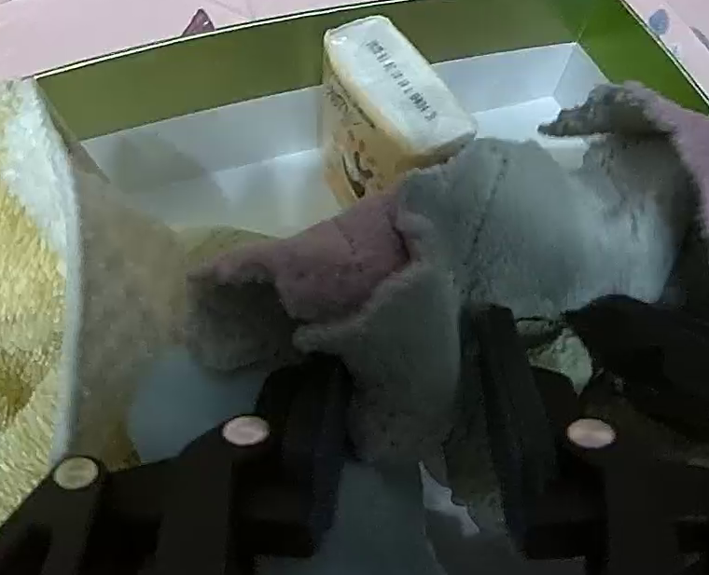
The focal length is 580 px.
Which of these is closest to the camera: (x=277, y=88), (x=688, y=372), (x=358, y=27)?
(x=688, y=372)

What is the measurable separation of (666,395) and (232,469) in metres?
0.080

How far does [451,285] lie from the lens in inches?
3.96

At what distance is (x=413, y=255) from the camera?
10.0cm

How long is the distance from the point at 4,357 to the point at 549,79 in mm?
231

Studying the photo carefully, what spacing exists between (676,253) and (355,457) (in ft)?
0.256

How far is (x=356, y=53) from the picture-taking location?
5.97 inches

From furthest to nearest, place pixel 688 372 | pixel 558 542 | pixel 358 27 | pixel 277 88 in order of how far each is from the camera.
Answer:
pixel 277 88, pixel 358 27, pixel 688 372, pixel 558 542

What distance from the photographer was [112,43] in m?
0.241

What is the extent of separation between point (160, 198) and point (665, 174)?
170 millimetres

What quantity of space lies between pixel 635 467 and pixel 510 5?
0.562 ft

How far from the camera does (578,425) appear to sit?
78mm

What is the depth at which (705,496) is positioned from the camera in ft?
0.214

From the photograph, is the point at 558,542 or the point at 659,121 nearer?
the point at 558,542

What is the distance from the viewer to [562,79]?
0.231 meters

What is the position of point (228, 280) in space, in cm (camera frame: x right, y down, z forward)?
(-2.2, -0.1, 9.9)

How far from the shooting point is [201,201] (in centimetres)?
20.7

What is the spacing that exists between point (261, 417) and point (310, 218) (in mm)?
130

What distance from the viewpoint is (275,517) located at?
7.2cm

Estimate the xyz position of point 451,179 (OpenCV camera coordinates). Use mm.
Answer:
(18, -20, 106)

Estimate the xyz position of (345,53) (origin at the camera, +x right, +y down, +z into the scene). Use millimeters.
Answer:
(-3, -65, 152)

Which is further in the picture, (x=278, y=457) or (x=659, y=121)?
(x=659, y=121)

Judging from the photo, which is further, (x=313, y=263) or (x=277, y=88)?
(x=277, y=88)
